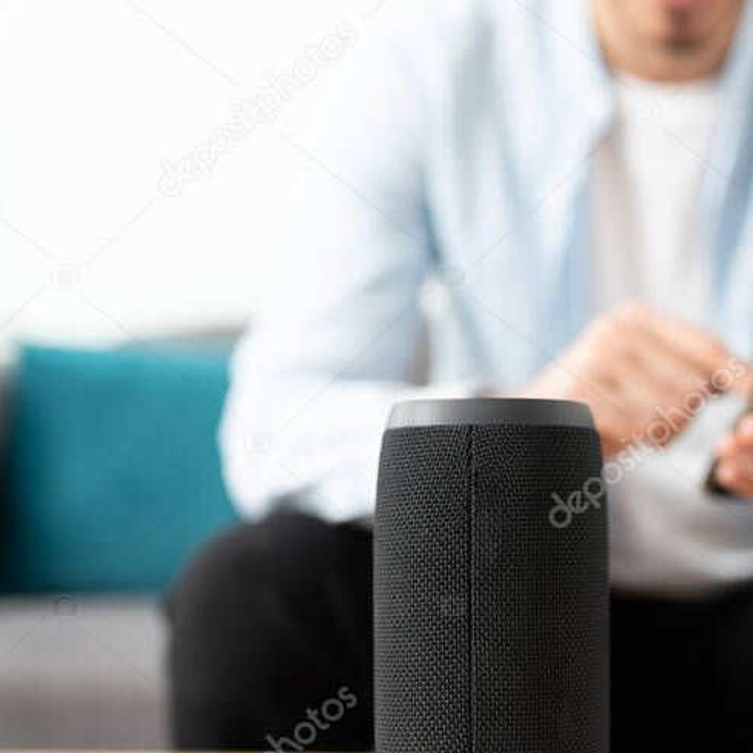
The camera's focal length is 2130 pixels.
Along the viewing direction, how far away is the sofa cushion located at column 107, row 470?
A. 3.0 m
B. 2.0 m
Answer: B
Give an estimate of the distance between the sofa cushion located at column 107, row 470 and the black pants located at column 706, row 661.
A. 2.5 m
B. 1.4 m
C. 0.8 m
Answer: C
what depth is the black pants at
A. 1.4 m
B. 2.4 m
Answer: A
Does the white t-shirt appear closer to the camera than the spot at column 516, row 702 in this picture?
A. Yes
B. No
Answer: B
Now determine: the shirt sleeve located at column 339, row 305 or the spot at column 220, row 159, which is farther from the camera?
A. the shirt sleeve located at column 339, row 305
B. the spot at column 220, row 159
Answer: B
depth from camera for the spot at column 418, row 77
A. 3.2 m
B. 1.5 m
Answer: B
